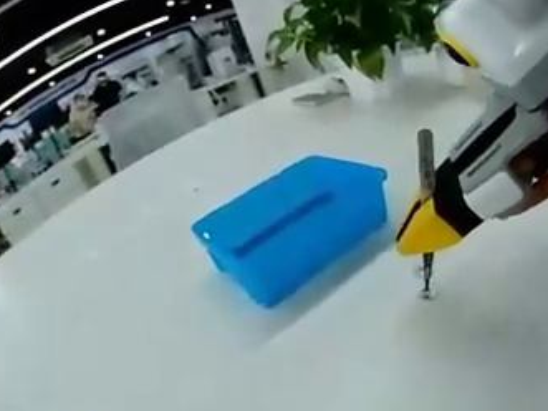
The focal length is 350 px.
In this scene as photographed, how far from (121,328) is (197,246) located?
14.2 cm

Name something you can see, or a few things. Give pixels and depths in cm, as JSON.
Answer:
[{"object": "container", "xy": [295, 222], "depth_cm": 39.0}, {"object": "tweezers", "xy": [424, 169], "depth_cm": 20.5}, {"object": "potted plant", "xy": [363, 9], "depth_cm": 59.0}]

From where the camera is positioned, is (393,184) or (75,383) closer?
(75,383)

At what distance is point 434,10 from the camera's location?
61.9cm

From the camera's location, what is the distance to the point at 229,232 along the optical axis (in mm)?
373

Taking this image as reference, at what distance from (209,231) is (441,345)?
24.9cm

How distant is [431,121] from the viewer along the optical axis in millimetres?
547

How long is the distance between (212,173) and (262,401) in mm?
503

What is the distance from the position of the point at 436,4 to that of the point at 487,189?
662 mm

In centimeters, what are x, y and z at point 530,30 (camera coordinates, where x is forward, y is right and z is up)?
(11.7, 11.7, 8.9)

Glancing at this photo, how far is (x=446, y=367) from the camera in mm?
184

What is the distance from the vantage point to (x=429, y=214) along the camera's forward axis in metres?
0.195

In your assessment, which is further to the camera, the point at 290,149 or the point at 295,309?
the point at 290,149

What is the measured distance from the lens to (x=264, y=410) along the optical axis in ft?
0.666

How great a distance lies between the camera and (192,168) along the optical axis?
0.746m

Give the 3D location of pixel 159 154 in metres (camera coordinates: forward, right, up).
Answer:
(1.009, -0.343, 0.158)

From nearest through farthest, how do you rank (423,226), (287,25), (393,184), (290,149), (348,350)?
1. (423,226)
2. (348,350)
3. (393,184)
4. (290,149)
5. (287,25)

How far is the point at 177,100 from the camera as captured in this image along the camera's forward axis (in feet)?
5.728
